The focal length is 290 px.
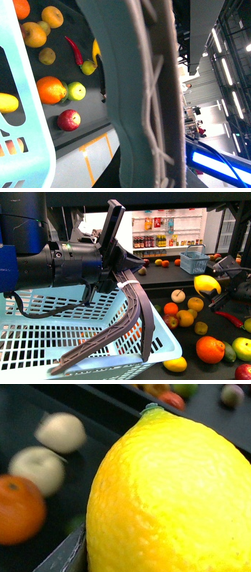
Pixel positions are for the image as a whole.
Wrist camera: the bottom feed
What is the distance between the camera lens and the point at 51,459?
0.500 m

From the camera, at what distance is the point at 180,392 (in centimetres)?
97.1

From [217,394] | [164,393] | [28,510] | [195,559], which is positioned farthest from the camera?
[217,394]

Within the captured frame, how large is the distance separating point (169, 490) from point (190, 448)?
0.016 metres

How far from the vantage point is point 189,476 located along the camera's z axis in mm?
74

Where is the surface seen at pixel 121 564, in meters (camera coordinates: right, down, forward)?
(-0.001, 0.021, 0.073)

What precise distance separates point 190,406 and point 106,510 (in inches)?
37.59

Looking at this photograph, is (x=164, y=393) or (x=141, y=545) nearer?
(x=141, y=545)

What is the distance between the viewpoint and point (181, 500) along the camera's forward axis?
71 millimetres

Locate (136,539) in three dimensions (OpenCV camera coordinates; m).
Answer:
(0.003, 0.015, 0.071)

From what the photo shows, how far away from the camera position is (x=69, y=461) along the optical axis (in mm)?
604

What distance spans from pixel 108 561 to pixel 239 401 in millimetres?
1082

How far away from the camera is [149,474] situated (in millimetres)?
76

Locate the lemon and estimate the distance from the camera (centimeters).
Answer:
(184,530), 6.9 centimeters

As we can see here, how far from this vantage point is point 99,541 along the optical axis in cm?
7.9

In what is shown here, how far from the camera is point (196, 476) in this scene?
7.5cm

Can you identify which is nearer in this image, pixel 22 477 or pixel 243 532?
pixel 243 532
